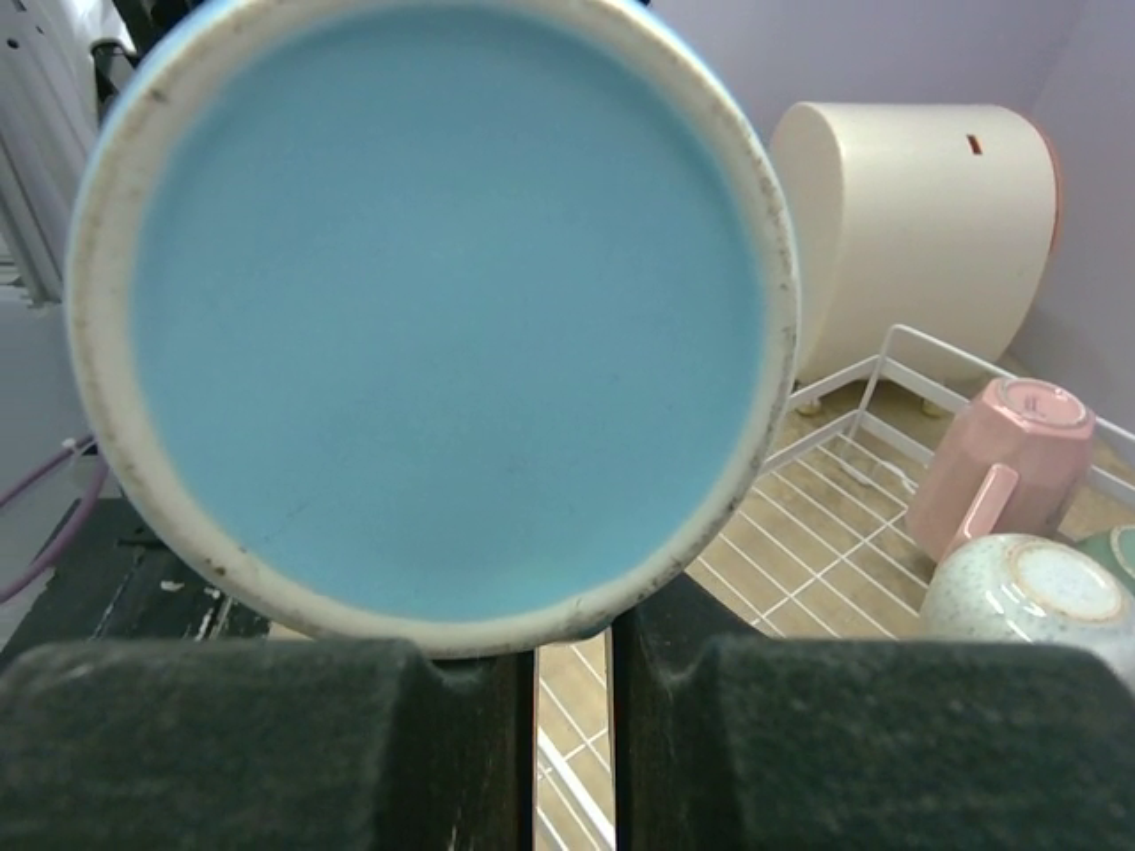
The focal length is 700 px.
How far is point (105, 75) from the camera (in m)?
0.29
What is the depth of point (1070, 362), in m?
0.69
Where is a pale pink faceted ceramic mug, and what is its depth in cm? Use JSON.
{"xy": [1011, 465], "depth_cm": 39.1}
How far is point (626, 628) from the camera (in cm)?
8.4
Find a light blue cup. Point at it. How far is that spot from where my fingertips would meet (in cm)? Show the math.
Where the fingertips would meet: at (573, 509), depth ≈ 15.0 cm
Light blue cup: at (431, 275), depth ≈ 6.9 cm
Forward = object depth − fingertip depth = 6.9 − 15.0 = -8.1 cm
Right of the fingertips ≈ -1.3 cm
Down from the fingertips ≈ -3.2 cm
Straight-line distance = √(forward² + right² + down²) = √((-8.1)² + (-1.3)² + (-3.2)²) = 8.8 cm
